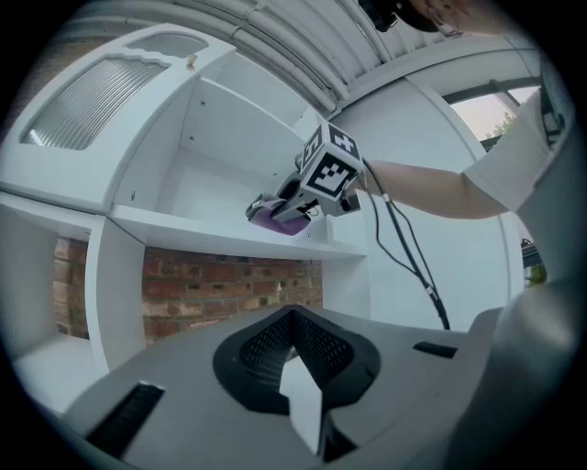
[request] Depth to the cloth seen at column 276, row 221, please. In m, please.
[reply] 0.291
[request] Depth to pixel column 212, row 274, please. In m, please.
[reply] 0.412
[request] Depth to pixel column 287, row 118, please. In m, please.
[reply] 0.537
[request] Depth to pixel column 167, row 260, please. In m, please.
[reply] 0.323
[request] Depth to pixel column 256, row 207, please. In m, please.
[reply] 0.261
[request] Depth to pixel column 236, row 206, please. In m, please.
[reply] 0.445
